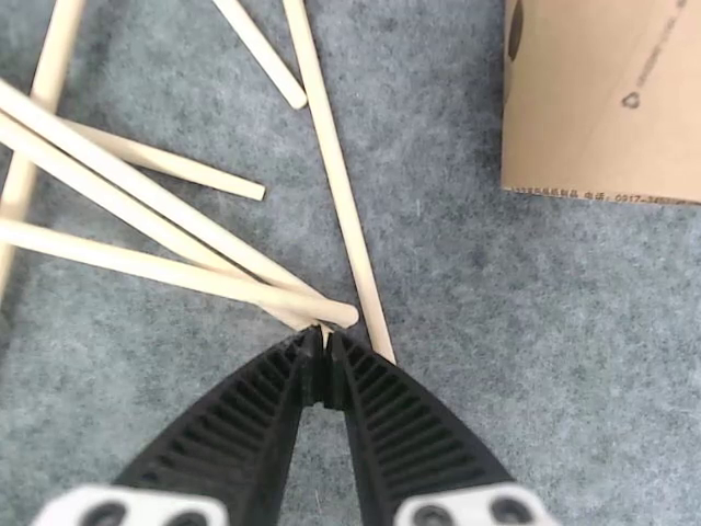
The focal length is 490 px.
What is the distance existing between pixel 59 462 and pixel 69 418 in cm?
1.3

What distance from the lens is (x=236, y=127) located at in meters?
0.14

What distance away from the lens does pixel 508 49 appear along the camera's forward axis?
13.9 cm

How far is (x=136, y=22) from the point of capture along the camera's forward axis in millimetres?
137

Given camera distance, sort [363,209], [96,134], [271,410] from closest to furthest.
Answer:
[271,410], [96,134], [363,209]

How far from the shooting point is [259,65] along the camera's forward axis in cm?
14.5

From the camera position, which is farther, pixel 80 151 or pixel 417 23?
pixel 417 23

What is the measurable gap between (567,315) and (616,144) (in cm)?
7.4

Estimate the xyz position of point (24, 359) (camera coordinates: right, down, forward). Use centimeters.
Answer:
(-9.1, 2.6, 13.3)

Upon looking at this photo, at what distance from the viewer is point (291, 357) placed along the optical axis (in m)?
0.12

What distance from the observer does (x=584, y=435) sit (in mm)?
172

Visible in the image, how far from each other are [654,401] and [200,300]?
0.527ft

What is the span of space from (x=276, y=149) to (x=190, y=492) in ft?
0.32

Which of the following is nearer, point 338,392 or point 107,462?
point 338,392

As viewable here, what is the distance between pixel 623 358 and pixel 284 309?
122 mm

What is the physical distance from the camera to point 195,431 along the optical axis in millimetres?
90

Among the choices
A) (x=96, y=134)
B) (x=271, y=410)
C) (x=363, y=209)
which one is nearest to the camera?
(x=271, y=410)

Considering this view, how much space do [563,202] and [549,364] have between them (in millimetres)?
55

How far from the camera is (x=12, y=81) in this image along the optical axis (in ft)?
0.43

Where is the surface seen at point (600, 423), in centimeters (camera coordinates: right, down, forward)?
(8.4, 5.6, 17.3)

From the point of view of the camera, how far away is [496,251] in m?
0.16

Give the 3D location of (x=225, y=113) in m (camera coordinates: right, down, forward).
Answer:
(-0.039, -0.043, 0.143)

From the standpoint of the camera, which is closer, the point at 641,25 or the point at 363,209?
the point at 641,25
